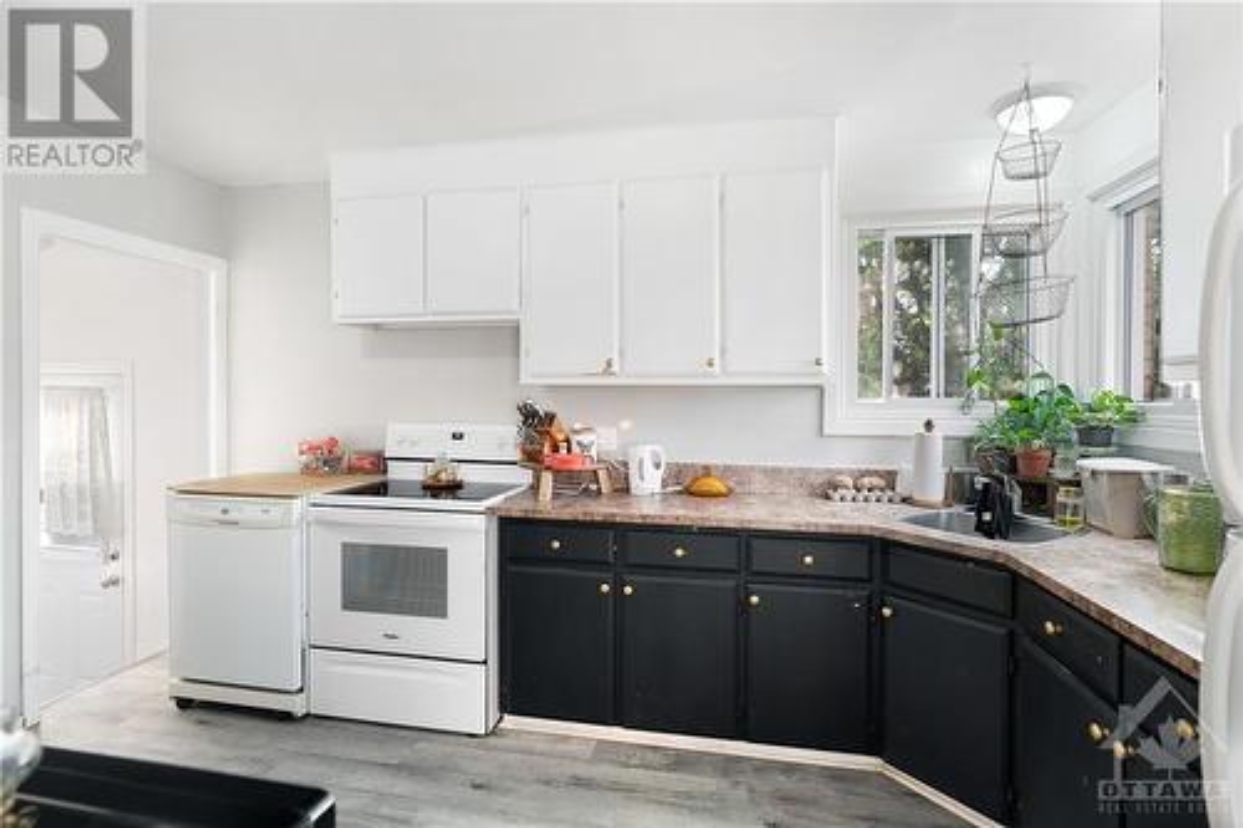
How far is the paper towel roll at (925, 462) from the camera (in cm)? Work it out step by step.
Edge pixels: (931, 418), (925, 505)
Real size ~ 36.0 cm
Size in the image = sqrt((931 - 925)**2 + (505 - 418)**2) = 87 px
Focal length ~ 630 px
Distance from the camera = focal length * real size / size in the image = 630 * 36.0 / 87 = 260.7 cm
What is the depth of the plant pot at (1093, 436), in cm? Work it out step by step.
Edge pixels: (1075, 432), (1115, 432)
Real size ~ 14.8 cm
Size in the image = 1115 - 1075 = 40 px
Distance from the camera = focal length * real size / size in the image = 630 * 14.8 / 40 = 233.1 cm
